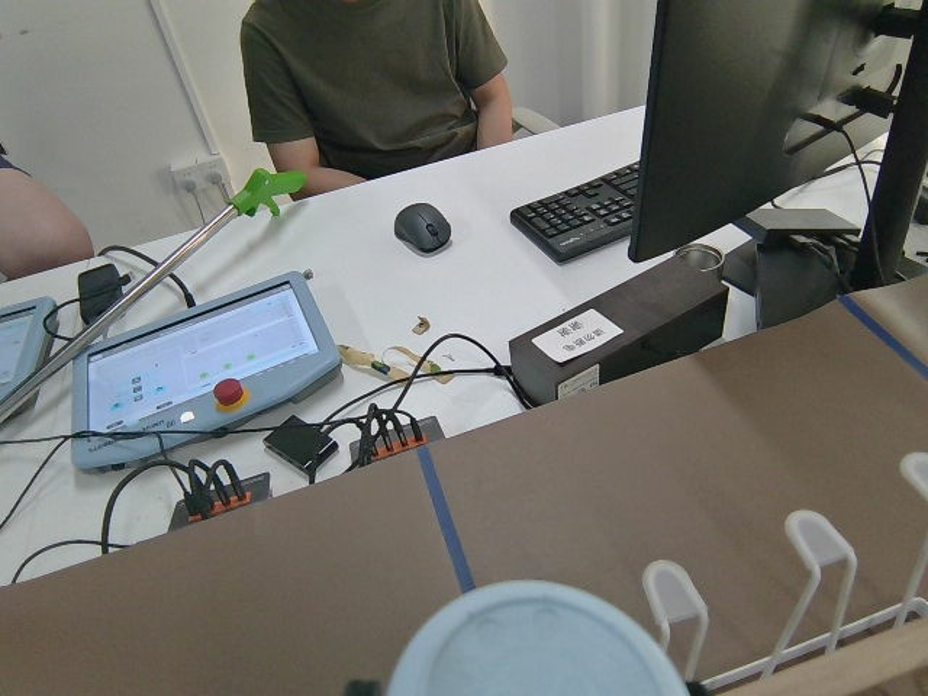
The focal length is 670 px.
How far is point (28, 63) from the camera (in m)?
1.902
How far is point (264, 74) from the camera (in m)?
1.220
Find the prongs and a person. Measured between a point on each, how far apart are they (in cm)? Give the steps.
Prongs: pixel (821, 550), depth ≈ 27.6 cm
Person: pixel (376, 73), depth ≈ 124.9 cm
Gap in the image plane ≈ 67.0 cm
Depth gap = 124.9 - 27.6 = 97.3 cm
Total distance = sqrt(gap in the image plane^2 + depth gap^2) = sqrt(67.0^2 + 97.3^2) = 118.1 cm
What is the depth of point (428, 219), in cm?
94.8
